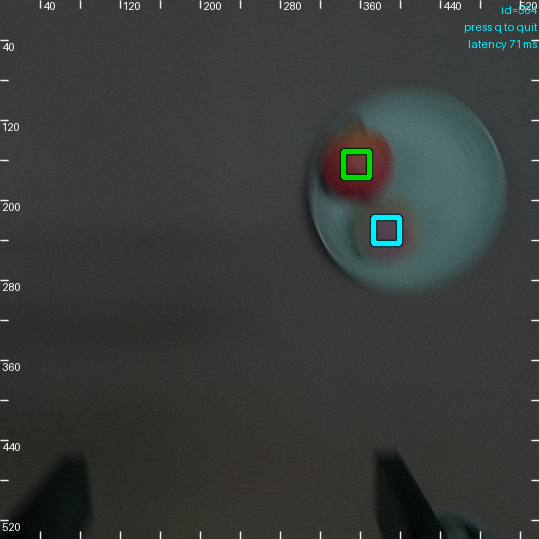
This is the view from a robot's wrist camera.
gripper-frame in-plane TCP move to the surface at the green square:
Right: 4.5 inches and up: 5.9 inches.
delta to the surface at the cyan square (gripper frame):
Right: 5.9 inches, up: 3.0 inches and forward: 15.2 inches.
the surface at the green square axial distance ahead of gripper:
15.1 inches.
